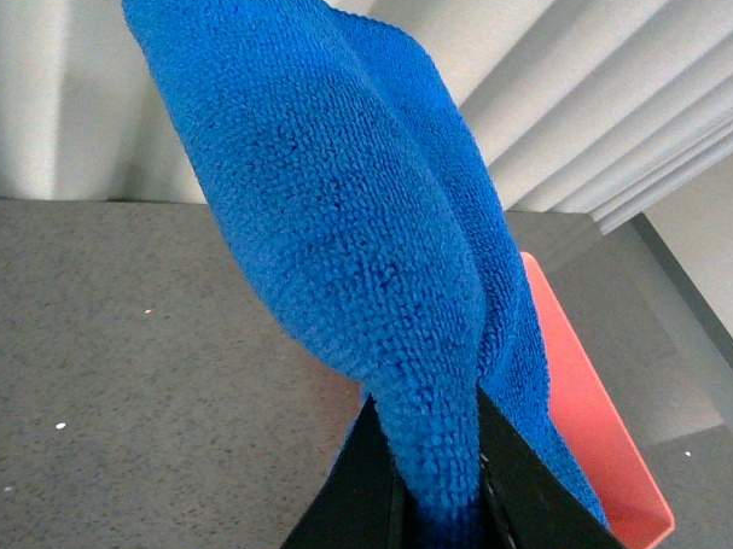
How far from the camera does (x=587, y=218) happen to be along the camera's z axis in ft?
3.62

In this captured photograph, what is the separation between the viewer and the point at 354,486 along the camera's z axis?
64 mm

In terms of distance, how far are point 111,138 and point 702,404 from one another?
3.245 feet

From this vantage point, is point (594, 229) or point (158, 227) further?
point (594, 229)

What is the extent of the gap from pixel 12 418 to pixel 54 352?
2.13 inches

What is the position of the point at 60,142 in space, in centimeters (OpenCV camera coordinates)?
(-24.3, -10.5, 38.5)

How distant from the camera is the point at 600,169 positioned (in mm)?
907

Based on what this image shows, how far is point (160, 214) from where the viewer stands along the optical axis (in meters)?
0.49

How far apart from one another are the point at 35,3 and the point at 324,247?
33.5 cm

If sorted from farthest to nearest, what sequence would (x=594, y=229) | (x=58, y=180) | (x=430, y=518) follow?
(x=594, y=229) > (x=58, y=180) > (x=430, y=518)

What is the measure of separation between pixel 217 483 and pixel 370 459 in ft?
1.16

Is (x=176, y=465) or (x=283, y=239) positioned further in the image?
(x=176, y=465)

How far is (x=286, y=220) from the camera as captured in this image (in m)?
0.08

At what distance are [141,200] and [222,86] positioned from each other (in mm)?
458

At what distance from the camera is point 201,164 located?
10.1cm

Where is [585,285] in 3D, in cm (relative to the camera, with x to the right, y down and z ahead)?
(40.4, 2.0, 88.2)

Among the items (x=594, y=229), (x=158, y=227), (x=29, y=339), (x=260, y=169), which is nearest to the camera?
(x=260, y=169)

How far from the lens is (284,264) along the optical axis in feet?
0.26

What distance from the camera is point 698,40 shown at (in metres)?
0.62

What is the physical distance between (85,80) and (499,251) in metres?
0.35

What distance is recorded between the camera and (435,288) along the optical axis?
0.262 ft

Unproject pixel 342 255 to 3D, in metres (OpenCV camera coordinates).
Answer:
(-0.004, -0.003, 0.078)

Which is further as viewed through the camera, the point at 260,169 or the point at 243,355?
the point at 243,355
